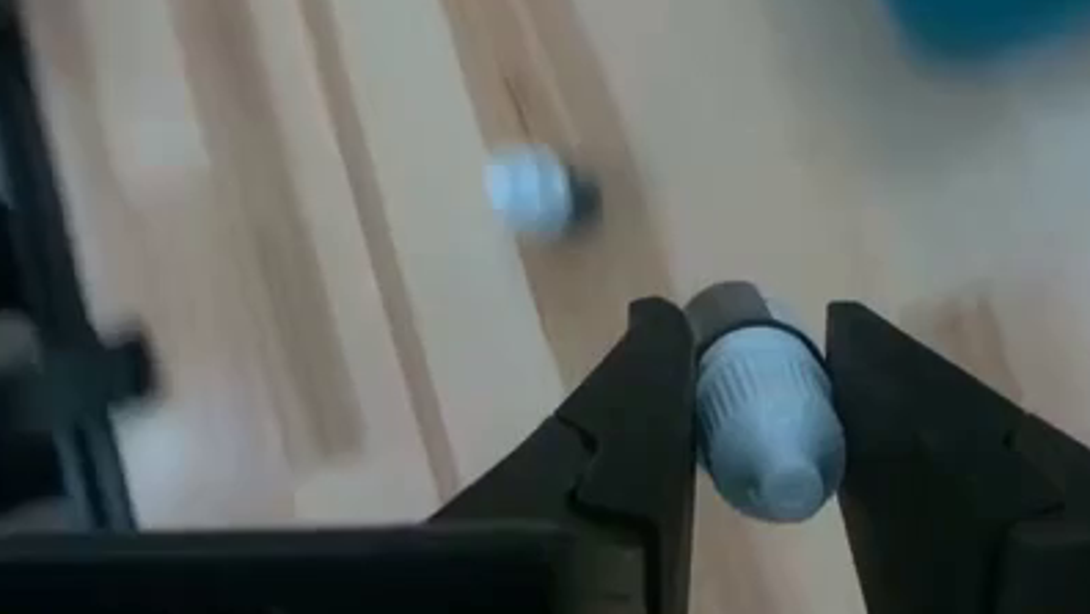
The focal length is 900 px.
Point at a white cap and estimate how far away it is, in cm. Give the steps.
Location: (763, 406)
Edges: (749, 329), (787, 520)
Span in the image = √((787 − 749)² + (520 − 329)²) = 195 px
Actual span ≈ 2.1 cm
Depth = focal length × actual span / span in the image = 900 × 2.1 / 195 = 9.7 cm
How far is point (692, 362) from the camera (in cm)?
9.0
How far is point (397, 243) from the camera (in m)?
0.261
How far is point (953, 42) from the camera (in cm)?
23.3
